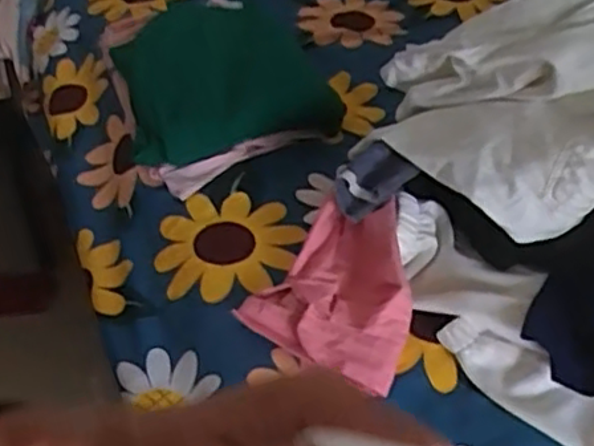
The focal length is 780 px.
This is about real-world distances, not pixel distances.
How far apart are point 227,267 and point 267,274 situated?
4.0 cm

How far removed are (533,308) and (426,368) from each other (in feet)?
0.35

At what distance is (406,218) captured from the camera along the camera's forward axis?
75.9cm

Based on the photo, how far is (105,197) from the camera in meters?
0.93

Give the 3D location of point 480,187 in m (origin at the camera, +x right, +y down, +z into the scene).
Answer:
(0.164, -0.032, 0.712)

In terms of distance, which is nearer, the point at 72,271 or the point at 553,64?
the point at 553,64

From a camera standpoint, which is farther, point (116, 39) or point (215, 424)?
point (116, 39)

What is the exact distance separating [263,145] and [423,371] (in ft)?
1.11

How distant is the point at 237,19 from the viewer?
1.05 meters

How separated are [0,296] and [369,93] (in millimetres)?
825

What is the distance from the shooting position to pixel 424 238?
2.519 ft

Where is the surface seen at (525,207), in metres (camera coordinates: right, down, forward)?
(0.199, -0.013, 0.696)

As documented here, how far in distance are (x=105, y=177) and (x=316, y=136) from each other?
0.878 feet

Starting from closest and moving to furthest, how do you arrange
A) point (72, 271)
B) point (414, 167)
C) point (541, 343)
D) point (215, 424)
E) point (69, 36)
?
point (215, 424) < point (541, 343) < point (414, 167) < point (69, 36) < point (72, 271)

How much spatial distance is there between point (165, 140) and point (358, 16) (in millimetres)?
411

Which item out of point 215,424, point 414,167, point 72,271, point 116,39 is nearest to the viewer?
point 215,424

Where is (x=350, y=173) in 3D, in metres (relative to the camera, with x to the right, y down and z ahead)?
(0.051, -0.048, 0.761)

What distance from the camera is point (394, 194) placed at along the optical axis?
760mm

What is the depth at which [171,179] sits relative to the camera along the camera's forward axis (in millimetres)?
866

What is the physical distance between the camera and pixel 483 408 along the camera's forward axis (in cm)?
67.1

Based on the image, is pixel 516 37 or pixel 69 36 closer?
pixel 516 37

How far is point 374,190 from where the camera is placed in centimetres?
75.9

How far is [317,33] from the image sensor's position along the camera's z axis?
109.2 centimetres
